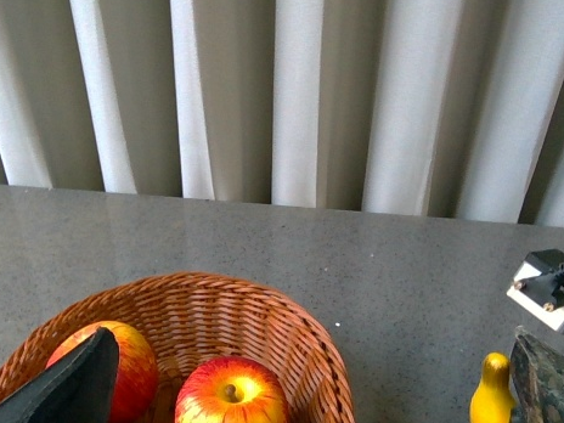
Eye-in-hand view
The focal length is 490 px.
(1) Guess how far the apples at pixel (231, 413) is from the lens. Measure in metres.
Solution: Around 0.270 m
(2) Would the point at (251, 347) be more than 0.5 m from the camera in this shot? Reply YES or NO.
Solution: NO
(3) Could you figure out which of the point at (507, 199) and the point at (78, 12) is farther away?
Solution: The point at (507, 199)
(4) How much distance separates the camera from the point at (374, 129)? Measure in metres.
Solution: Around 0.650 m
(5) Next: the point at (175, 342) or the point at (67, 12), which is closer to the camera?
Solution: The point at (175, 342)
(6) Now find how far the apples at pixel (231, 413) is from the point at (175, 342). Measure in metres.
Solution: Around 0.152 m
